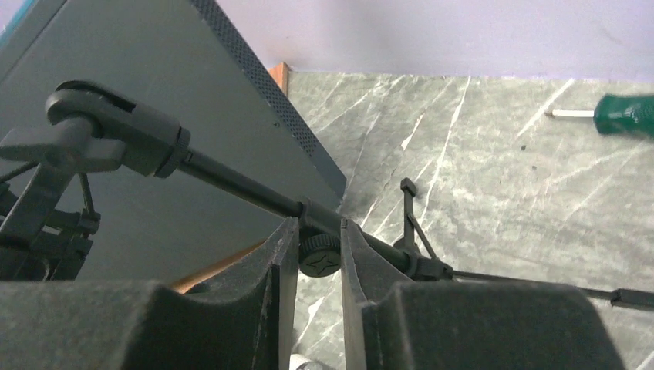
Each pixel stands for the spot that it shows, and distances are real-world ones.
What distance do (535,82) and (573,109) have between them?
4.7cm

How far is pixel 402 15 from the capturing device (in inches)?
13.20

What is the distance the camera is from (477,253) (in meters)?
0.264

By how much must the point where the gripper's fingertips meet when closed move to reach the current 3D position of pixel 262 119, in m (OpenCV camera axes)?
(-0.056, -0.075, 0.142)

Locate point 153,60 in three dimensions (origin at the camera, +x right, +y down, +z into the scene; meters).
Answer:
(-0.149, -0.102, 0.276)

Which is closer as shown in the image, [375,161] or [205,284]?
[205,284]

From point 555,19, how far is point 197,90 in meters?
0.290

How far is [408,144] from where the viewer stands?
0.356m

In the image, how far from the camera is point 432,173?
1.057ft

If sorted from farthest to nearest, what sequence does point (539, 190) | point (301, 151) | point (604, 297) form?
point (301, 151)
point (539, 190)
point (604, 297)

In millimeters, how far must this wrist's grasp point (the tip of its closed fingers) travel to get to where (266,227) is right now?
225

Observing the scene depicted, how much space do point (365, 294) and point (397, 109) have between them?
347 millimetres

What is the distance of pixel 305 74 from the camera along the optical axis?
0.550 m

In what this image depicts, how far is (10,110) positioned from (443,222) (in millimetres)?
427

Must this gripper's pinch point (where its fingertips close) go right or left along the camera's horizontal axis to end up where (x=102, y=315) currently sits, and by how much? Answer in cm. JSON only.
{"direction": "left", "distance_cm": 1.7}

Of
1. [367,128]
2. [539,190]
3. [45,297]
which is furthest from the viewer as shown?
[367,128]

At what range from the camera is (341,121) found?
439 millimetres

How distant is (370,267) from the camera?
0.089 m

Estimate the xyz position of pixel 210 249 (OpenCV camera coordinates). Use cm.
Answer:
(-14.5, 7.8, 39.4)

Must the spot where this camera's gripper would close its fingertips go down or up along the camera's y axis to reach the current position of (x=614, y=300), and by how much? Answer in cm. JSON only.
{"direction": "down", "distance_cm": 5.3}

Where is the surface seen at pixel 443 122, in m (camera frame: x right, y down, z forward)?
(0.113, -0.063, 0.343)

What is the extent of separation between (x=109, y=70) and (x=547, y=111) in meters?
0.378

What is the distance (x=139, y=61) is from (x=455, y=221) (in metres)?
0.300

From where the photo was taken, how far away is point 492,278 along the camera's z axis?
0.249 meters

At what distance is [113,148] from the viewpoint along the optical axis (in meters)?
0.129

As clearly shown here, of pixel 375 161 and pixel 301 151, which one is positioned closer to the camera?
pixel 301 151

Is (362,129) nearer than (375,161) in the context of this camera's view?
No
